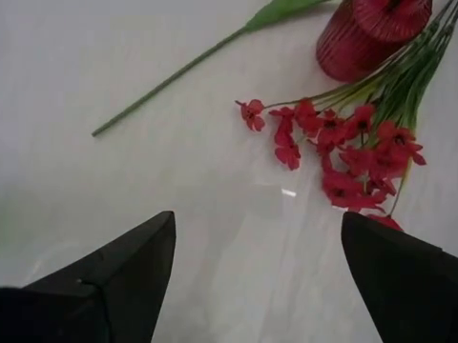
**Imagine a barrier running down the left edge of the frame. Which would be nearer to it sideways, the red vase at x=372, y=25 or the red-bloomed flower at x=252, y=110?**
the red-bloomed flower

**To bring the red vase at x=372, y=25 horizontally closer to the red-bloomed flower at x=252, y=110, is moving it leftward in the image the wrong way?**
no

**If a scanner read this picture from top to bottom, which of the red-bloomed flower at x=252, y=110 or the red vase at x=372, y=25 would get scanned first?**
the red vase

